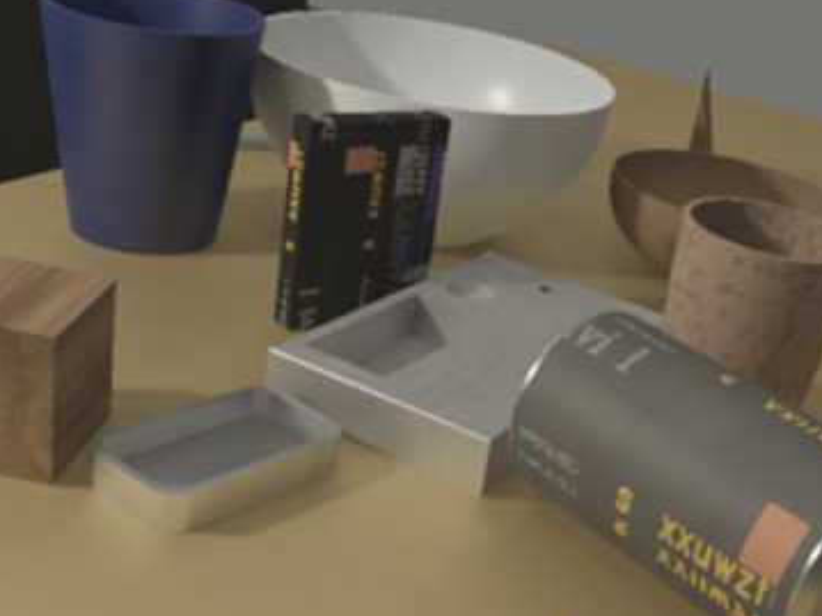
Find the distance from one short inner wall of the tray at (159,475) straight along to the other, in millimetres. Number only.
69
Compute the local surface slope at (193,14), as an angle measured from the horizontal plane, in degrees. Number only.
82
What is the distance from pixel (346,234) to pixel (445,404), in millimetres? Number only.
110
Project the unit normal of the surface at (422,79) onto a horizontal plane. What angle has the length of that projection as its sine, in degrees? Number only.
72
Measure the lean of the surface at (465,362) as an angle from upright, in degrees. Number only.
90
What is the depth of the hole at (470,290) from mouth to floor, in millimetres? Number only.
4
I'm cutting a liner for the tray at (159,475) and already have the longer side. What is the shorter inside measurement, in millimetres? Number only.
37
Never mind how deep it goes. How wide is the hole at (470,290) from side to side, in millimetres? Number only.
20
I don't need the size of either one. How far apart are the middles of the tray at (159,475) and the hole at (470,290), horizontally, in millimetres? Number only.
154
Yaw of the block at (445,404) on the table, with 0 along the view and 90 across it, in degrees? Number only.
30
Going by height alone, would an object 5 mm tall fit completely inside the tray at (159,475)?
yes
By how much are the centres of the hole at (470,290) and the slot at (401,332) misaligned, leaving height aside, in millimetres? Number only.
58
